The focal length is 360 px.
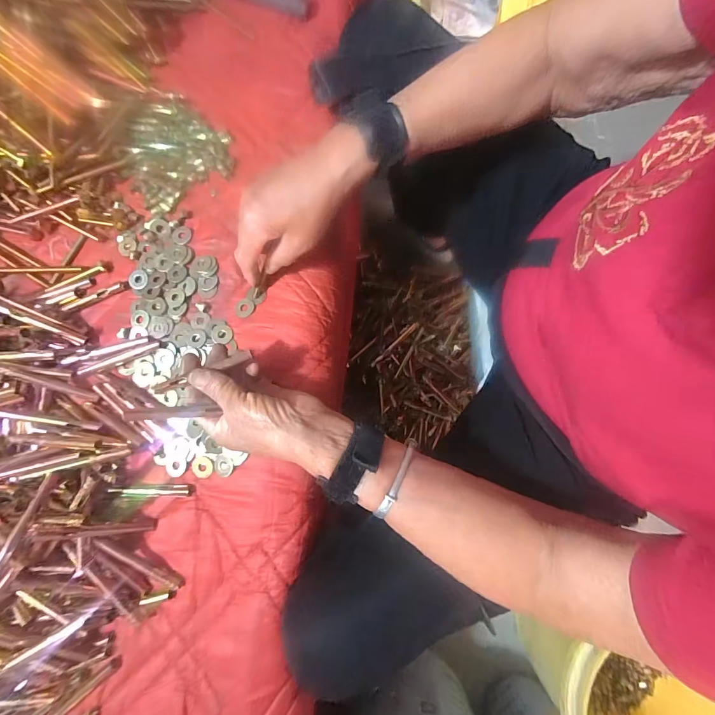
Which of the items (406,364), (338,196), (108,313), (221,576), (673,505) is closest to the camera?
(673,505)

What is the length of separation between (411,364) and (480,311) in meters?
0.156

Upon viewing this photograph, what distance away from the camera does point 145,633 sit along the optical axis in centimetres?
33.2

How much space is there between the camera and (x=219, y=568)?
13.27 inches

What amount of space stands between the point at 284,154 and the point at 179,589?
46.8 centimetres

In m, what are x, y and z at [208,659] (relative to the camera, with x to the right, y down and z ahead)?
(-0.134, 0.271, 0.323)

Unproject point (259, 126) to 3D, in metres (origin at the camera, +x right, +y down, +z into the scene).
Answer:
(-0.115, -0.273, 0.425)

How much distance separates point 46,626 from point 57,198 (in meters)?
0.434

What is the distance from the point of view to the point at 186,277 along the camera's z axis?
395 mm

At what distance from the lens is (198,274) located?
15.43 inches

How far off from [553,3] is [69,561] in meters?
0.610

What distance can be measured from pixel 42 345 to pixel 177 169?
24.3 centimetres

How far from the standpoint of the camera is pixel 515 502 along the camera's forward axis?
0.953 feet

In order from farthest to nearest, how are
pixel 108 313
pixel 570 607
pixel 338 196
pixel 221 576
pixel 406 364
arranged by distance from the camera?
pixel 406 364 → pixel 108 313 → pixel 221 576 → pixel 338 196 → pixel 570 607

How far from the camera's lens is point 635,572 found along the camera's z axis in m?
0.200

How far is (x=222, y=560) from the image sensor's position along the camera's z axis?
13.31 inches

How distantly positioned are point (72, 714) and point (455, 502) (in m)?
0.381

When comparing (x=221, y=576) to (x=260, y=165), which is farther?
(x=260, y=165)

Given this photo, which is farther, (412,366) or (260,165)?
(412,366)

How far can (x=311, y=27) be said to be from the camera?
440 millimetres

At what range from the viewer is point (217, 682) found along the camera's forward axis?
0.317 meters

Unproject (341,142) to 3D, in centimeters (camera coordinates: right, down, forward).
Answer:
(-1.3, -17.2, 28.8)
